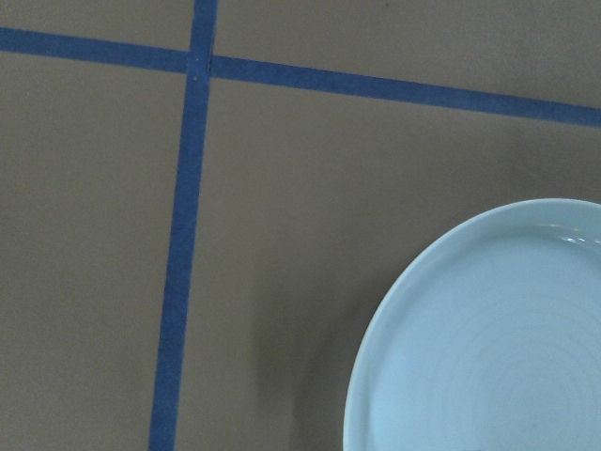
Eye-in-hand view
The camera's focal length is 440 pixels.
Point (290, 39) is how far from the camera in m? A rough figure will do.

Point (290, 39) has a depth from the camera of 0.20 meters.

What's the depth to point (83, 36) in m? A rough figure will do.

From the viewpoint of this photo, point (83, 36) is 0.19 meters away.

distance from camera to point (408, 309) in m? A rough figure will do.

The distance between the camera and point (408, 309) comes out to 0.19 meters.

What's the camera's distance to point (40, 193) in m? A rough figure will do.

Point (40, 193) is at a depth of 0.18 meters.

